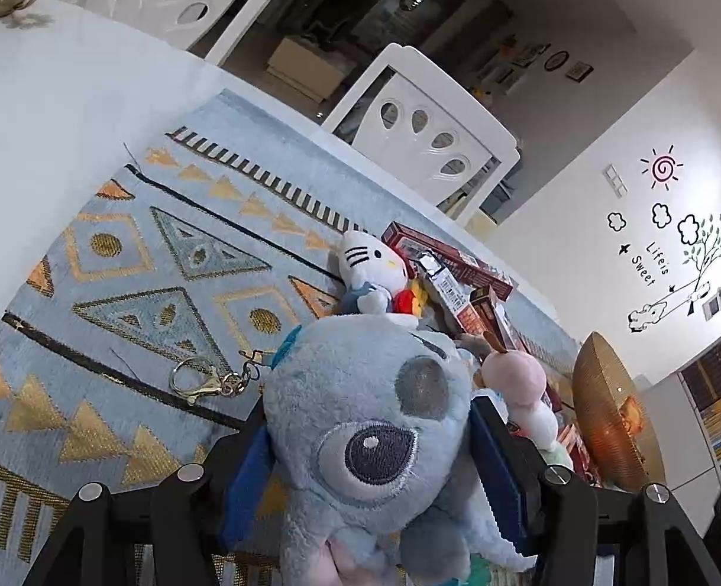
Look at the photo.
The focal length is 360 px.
Depth to the spot at 327,41, please. Use millimetres.
Answer:
3796 millimetres.
Range to the blue plush toy at 377,436 (millimetres)? If something is missing from the image, reply "n/a".
Answer:
94 millimetres.
For this image, determine the depth of the spot at 149,577. Use millimetres.
Answer:
84 millimetres.
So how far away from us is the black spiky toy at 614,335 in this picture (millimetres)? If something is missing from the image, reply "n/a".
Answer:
n/a
